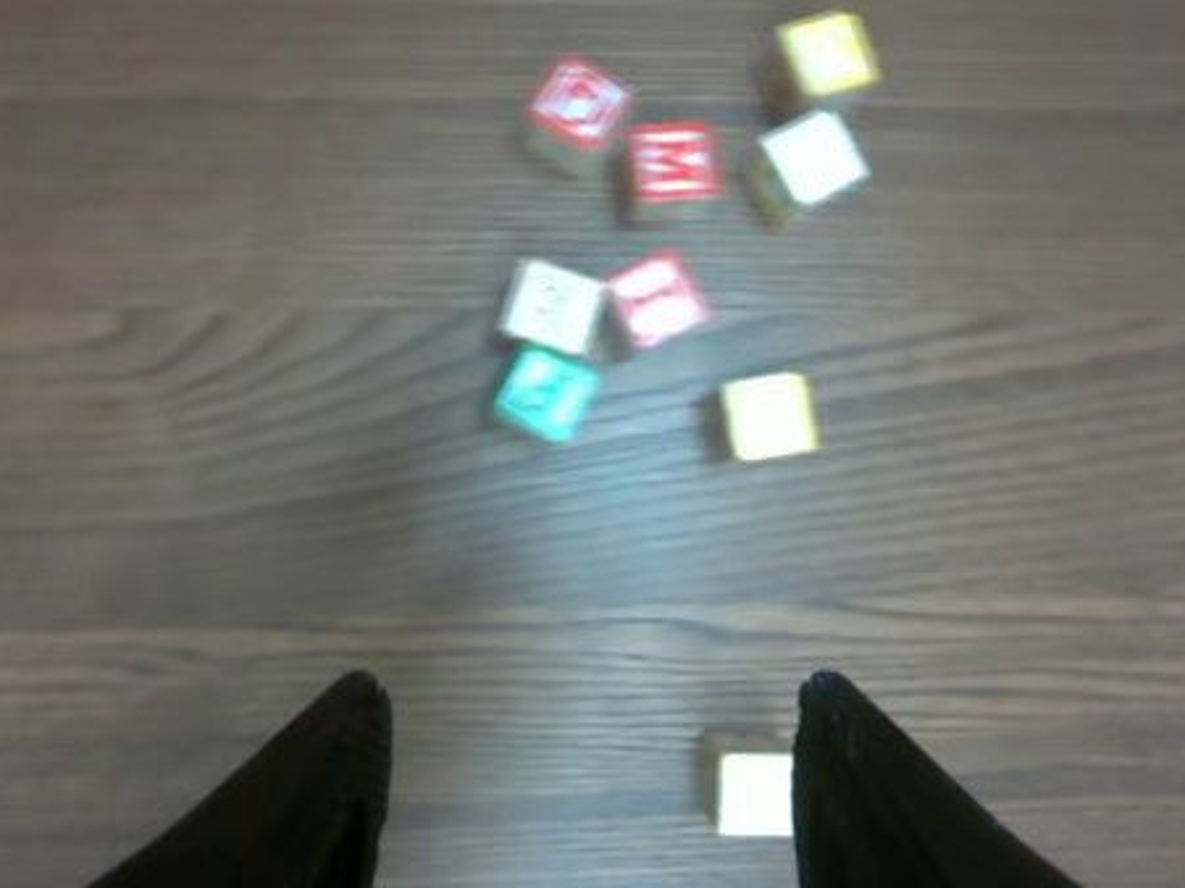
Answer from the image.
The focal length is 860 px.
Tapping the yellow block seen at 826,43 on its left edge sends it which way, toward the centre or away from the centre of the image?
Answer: away from the centre
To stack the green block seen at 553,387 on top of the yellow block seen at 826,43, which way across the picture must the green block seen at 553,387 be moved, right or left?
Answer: right
